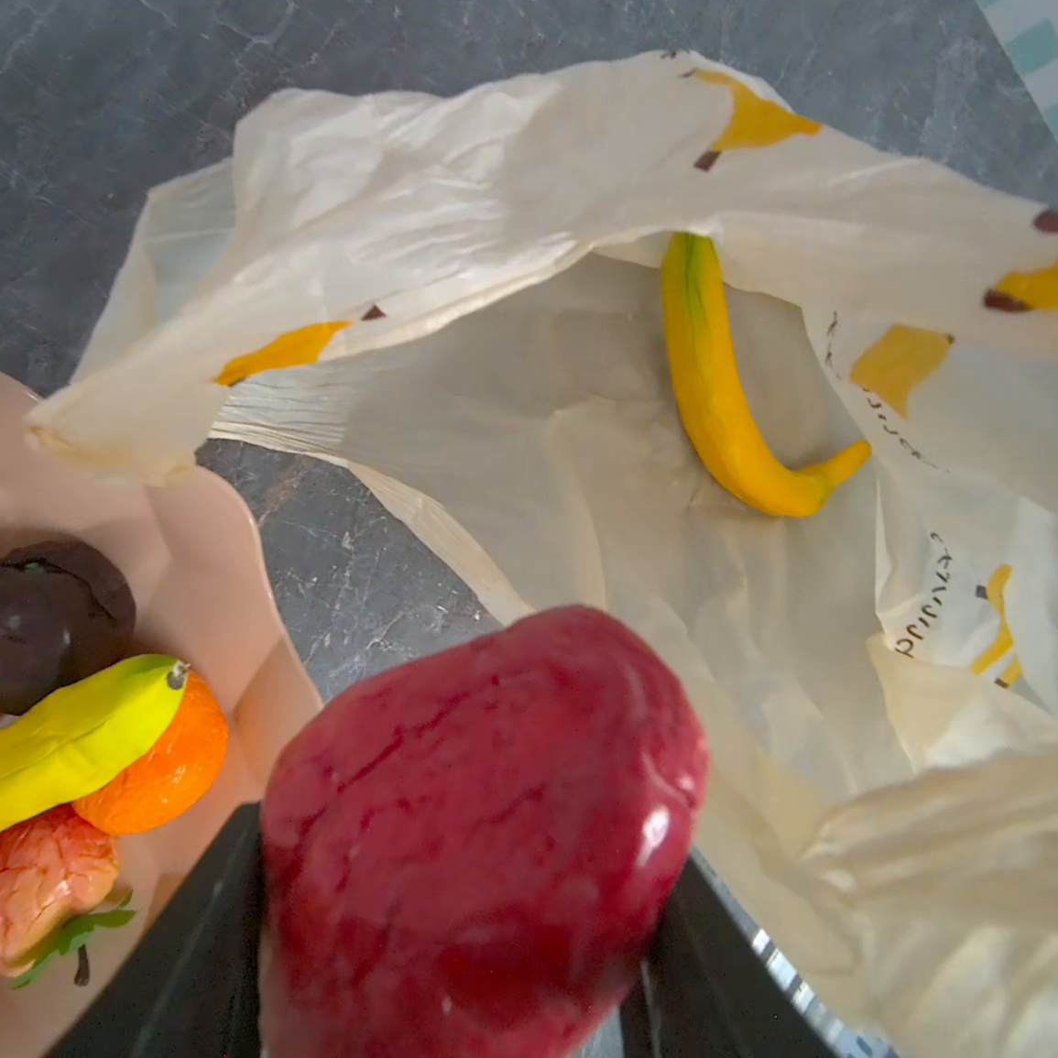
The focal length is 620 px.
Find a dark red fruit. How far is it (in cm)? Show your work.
Location: (481, 814)
Endpoints: (262, 832), (693, 832)
Size in the image = 693 - 262 = 431 px
Real size ≈ 5.2 cm
Distance = focal length * real size / size in the image = 620 * 5.2 / 431 = 7.5 cm
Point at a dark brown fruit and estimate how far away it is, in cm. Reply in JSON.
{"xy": [38, 619], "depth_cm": 22.1}
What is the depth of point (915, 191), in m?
0.123
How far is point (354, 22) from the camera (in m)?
0.320
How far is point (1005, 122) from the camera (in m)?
0.452
